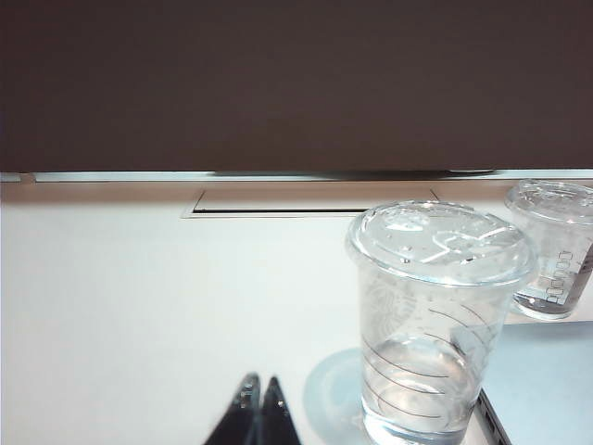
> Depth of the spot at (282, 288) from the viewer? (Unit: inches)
17.3 inches.
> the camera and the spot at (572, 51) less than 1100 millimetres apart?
Yes.
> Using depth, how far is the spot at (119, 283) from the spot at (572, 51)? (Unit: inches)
27.8 inches.
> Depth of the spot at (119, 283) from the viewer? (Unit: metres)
0.449 metres.
